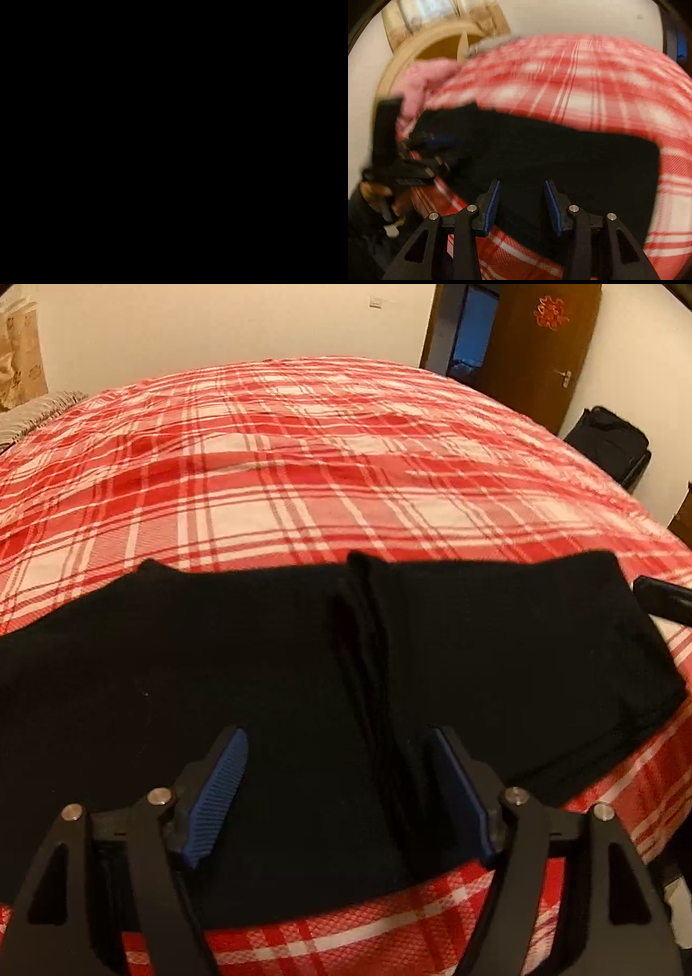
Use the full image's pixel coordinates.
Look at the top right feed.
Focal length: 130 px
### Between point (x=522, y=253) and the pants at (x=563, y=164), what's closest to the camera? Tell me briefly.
Of point (x=522, y=253) and the pants at (x=563, y=164), nearest the camera position is point (x=522, y=253).

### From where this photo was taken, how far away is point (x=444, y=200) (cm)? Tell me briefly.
From the lens, point (x=444, y=200) is about 17.9 centimetres away.

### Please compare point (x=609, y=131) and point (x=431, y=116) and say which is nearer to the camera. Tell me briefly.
Looking at point (x=609, y=131) and point (x=431, y=116), the camera sits closer to point (x=609, y=131).

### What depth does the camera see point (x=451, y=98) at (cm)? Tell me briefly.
The estimated depth of point (x=451, y=98) from the camera is 42.6 centimetres.

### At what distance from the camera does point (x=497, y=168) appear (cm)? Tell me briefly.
Seen from the camera, point (x=497, y=168) lies at a depth of 16.9 centimetres.

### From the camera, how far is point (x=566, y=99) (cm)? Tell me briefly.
The camera sees point (x=566, y=99) at a depth of 23.4 centimetres.

